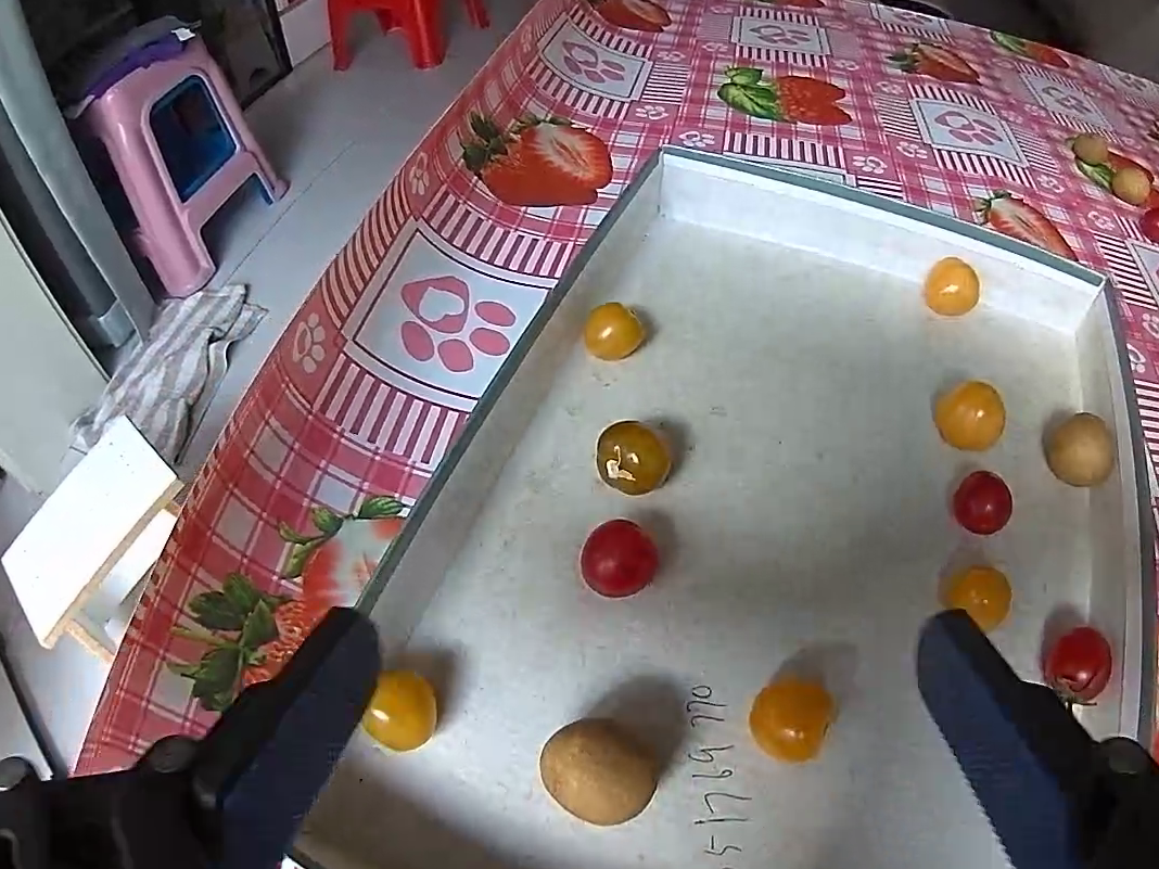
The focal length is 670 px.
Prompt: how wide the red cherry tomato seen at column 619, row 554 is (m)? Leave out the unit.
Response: 0.021

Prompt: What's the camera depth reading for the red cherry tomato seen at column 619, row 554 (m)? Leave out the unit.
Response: 0.179

